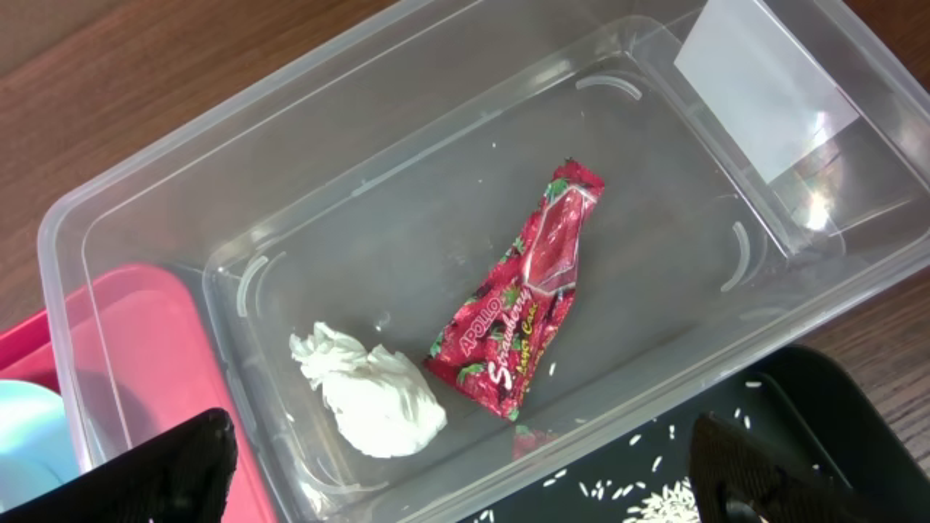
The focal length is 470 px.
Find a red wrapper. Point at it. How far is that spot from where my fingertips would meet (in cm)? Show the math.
Where the fingertips would meet: pixel (459, 433), depth ~ 9.5 cm
Red wrapper: pixel (499, 333), depth ~ 24.3 cm
Forward = object depth - fingertip depth = 24.3 - 9.5 = 14.8 cm
Right of the fingertips ~ 2.0 cm
Down from the fingertips ~ 0.3 cm
Total distance = sqrt(forward**2 + right**2 + down**2) = sqrt(14.8**2 + 2.0**2 + 0.3**2) = 14.9 cm
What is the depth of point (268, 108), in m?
0.206
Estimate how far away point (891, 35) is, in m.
0.268
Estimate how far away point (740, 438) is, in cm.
7.9
